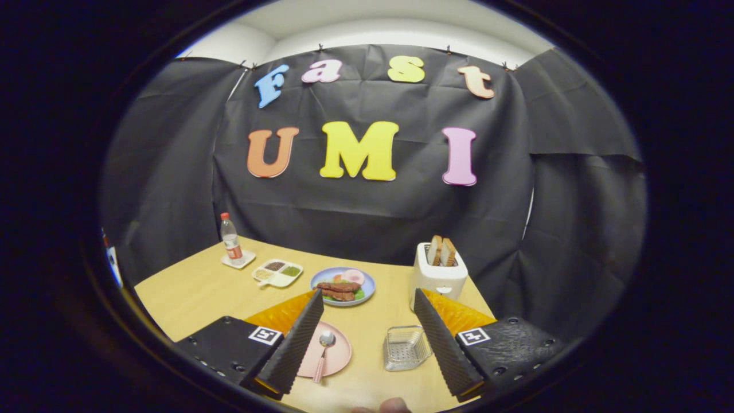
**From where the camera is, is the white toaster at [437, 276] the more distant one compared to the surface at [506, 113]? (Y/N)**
N.

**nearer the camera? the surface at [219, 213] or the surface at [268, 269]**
surface at [268, 269]

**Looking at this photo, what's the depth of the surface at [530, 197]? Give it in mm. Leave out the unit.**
673

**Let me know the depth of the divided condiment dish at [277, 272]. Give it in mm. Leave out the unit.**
534

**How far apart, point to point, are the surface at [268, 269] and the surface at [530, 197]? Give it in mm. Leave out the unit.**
1209

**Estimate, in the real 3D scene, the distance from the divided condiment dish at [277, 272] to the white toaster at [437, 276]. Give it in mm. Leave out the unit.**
499

